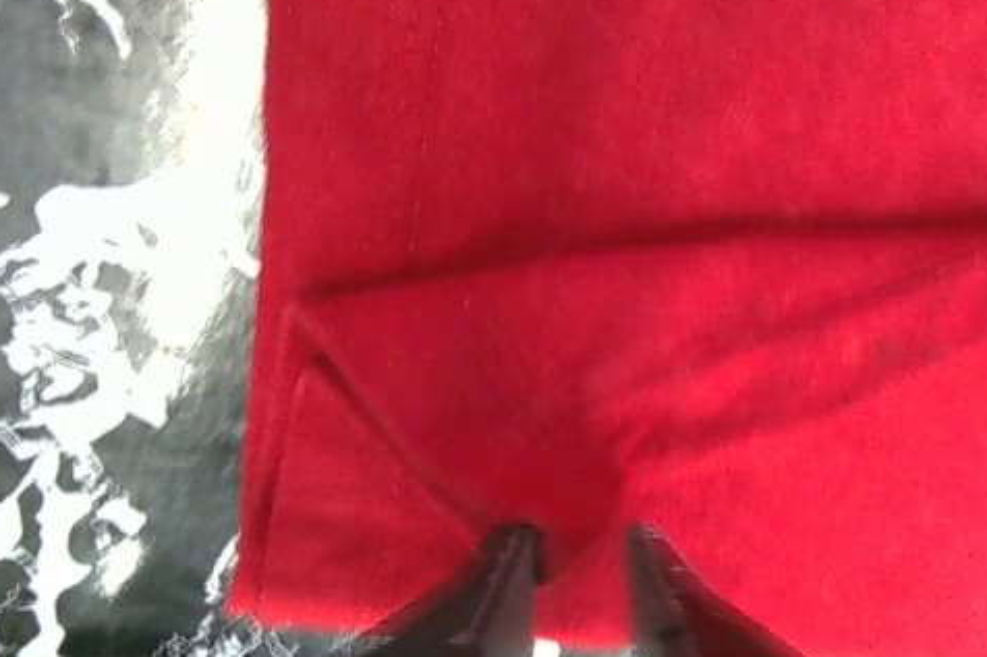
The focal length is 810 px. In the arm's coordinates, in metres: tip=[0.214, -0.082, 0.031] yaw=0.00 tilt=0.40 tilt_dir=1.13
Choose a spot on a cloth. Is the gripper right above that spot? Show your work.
Cloth: pixel (753, 247)
Going straight down, the gripper lands at: (569, 510)
Gap right in the image ≈ 0.034 m
Gap up in the image ≈ 0.050 m
Image right, in the arm's axes = (cos(yaw), sin(yaw)) = (cos(0.00), sin(0.00)) = (1.000, 0.000)
Image up, in the arm's axes = (-sin(yaw), cos(yaw)) = (0.000, 1.000)
Move = gap right × image right + gap up × image up = 0.034 × (1.000, 0.000) + 0.050 × (0.000, 1.000) = (0.034, 0.050) m
Goal = tip + move = (0.214, -0.082) + (0.034, 0.050) = (0.248, -0.032) m
Length of the move = √(0.034² + 0.050²) = 0.060 m
Lined up (within 0.02 m)? 0.060 ≥ 0.02, so no
